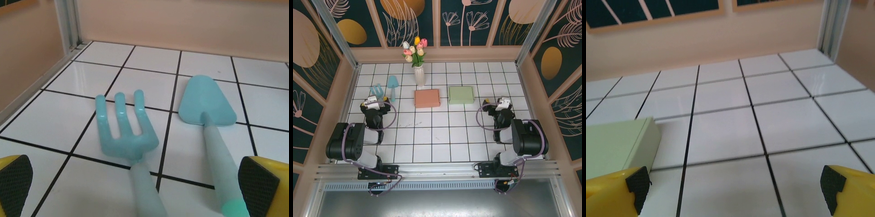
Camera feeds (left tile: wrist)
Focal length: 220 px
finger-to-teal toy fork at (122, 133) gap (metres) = 0.17
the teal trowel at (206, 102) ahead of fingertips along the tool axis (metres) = 0.18
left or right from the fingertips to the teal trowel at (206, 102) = right
